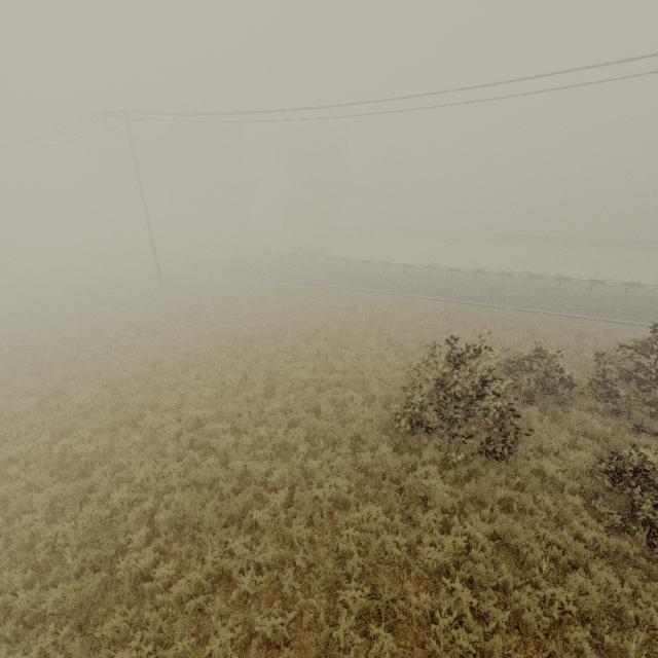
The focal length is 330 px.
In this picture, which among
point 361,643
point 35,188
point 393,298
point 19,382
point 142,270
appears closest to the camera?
point 361,643

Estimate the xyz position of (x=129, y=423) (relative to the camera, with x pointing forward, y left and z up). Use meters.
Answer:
(10.48, 6.37, -3.00)

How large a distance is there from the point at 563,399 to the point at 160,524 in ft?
41.8

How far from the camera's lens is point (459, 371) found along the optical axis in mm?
8297

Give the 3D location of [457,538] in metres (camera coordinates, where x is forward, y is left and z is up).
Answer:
(6.57, -2.56, -4.18)

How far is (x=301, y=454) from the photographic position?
8961 millimetres

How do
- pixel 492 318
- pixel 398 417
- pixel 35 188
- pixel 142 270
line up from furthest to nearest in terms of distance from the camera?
pixel 35 188
pixel 142 270
pixel 492 318
pixel 398 417

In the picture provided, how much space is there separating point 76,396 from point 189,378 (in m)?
3.79

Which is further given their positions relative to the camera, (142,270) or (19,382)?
(142,270)

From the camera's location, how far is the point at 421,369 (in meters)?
9.18

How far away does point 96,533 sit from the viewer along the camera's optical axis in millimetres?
7293

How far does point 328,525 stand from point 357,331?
10.5 m

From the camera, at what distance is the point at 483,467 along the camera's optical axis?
862 cm

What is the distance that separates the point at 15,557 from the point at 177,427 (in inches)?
168

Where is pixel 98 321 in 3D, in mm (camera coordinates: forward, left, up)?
(18312, 12847, 429)

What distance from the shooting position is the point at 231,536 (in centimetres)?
695

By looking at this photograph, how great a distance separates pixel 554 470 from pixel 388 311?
13.4 m

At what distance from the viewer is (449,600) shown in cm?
573

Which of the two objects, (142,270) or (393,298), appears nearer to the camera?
(393,298)

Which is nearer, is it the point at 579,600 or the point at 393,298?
the point at 579,600
